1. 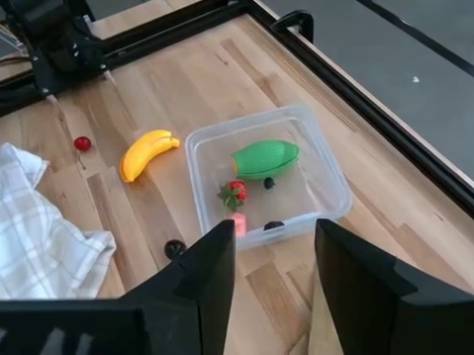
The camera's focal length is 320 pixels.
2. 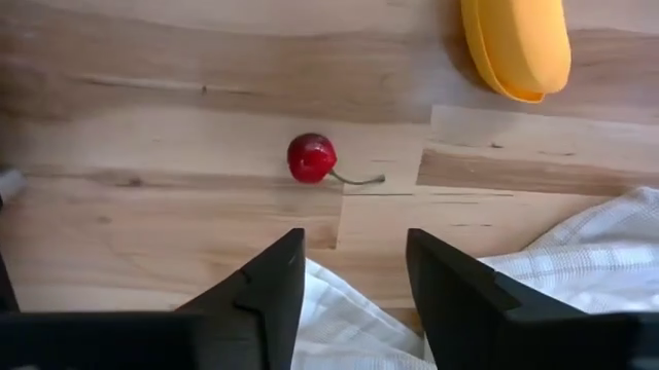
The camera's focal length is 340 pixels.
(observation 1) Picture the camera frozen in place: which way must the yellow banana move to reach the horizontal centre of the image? Right
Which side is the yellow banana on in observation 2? Right
